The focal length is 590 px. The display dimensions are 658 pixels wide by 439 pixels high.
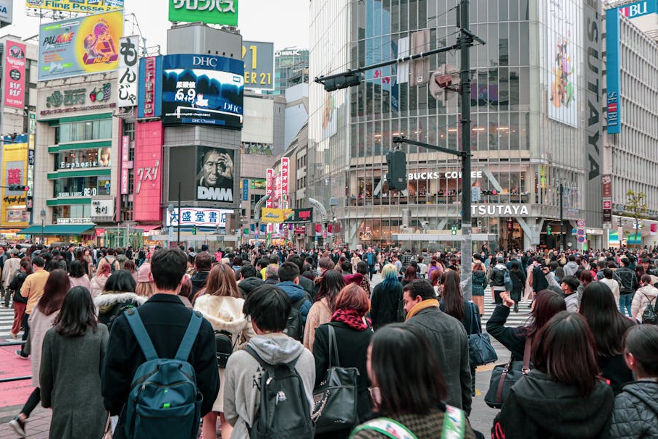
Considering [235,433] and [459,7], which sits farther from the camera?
[459,7]

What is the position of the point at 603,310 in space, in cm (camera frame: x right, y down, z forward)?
(210, 70, 453)

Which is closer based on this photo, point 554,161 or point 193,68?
point 554,161

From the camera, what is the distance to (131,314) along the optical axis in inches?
145

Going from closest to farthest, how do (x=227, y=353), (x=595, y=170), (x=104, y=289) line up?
1. (x=227, y=353)
2. (x=104, y=289)
3. (x=595, y=170)

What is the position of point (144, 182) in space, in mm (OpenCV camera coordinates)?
(-21829, -4415, 69854)

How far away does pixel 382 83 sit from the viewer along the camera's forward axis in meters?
57.1

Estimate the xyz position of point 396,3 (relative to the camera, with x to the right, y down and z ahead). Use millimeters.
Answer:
(6407, -20683, 56676)

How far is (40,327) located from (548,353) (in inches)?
211

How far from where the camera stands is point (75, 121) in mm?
73681

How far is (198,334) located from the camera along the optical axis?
3.79m

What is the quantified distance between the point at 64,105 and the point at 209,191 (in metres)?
22.3

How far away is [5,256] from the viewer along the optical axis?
22717 millimetres

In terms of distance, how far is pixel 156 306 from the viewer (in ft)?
12.3

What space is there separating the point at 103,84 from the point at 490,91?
46.2 m

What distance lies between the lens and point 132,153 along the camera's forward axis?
2802 inches

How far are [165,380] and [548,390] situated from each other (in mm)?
2131

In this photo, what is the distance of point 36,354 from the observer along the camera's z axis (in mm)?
5978

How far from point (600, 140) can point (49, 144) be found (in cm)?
6716

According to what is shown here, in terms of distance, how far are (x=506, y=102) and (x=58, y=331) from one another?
54.4 m

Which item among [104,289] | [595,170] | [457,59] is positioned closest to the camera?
[104,289]

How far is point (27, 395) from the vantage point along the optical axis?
8.52 metres

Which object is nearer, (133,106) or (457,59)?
(457,59)
